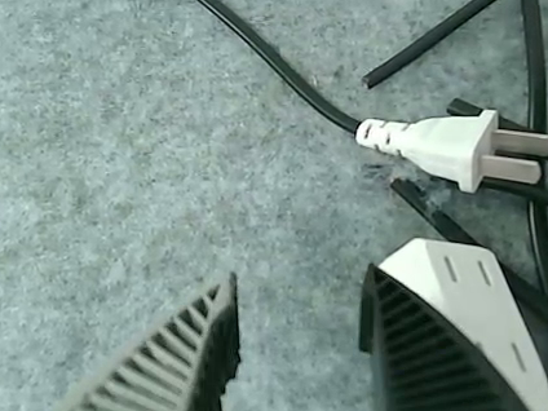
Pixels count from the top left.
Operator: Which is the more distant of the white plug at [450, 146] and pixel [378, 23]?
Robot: pixel [378, 23]
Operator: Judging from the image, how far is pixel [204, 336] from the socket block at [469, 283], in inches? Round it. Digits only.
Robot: 3
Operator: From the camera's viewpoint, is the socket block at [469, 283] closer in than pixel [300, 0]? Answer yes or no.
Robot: yes
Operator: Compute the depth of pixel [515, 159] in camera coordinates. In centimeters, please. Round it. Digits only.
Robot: 16
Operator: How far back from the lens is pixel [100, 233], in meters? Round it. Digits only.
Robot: 0.19
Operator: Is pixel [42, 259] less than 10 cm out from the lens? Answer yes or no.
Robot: no
